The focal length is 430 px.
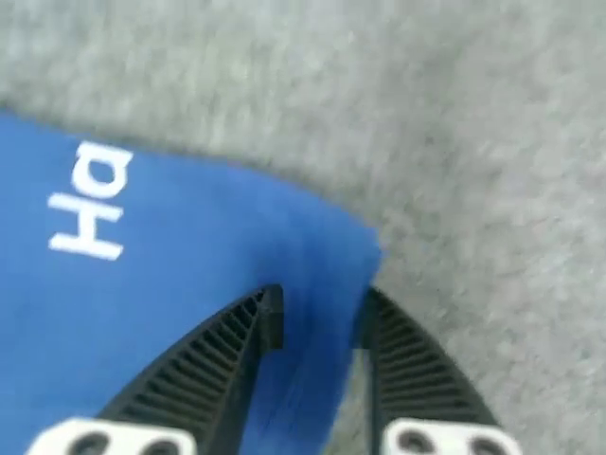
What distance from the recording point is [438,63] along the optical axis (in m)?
0.164

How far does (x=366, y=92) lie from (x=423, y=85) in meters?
0.023

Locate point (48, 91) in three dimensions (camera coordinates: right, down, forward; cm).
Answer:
(-8.1, -4.2, 13.1)

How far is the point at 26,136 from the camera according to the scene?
0.417 ft

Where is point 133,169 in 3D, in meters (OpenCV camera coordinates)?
(-0.054, -0.018, 0.129)

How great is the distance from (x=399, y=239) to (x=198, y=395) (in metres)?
0.095

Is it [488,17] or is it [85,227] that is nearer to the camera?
[85,227]

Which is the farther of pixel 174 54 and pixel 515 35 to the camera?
pixel 515 35

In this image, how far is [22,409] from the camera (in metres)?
0.124

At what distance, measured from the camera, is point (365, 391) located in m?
0.151

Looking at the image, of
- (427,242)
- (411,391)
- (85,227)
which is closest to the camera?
(411,391)

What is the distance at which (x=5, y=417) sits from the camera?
0.402 ft

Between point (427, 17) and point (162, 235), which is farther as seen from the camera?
point (427, 17)

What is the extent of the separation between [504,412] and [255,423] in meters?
0.098

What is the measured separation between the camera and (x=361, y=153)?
0.509 feet

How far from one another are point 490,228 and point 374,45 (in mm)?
82

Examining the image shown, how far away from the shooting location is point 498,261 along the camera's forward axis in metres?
0.167

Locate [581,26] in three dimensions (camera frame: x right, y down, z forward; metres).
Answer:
(0.115, -0.086, 0.181)

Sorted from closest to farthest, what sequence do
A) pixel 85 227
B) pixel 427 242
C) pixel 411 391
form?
pixel 411 391 < pixel 85 227 < pixel 427 242

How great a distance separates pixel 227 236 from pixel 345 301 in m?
0.043

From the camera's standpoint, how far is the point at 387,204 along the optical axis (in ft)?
0.514

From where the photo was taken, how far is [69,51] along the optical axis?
5.24 inches

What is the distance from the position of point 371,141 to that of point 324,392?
0.088m
